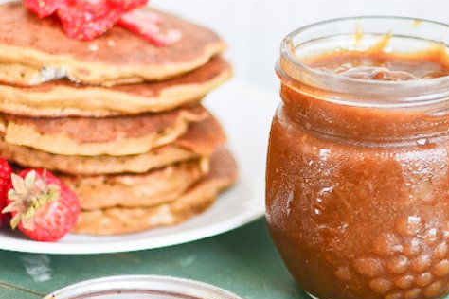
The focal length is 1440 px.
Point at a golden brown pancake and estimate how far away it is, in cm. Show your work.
Position in the image: (164, 210)
Opposite edges: (77, 233), (236, 174)
Apparent span = √((236 − 77)² + (233 − 174)²) = 170 px
Real span ≈ 6.4 cm
Distance from the camera = focal length × real span ÷ apparent span = 1440 × 6.4 ÷ 170 = 54.2 cm
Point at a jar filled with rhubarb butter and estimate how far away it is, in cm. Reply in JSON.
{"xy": [380, 159], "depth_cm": 45.5}
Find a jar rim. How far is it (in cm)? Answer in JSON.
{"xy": [387, 87], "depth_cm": 45.0}
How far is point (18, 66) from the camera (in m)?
0.526
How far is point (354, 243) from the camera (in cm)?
46.4
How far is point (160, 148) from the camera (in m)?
0.540
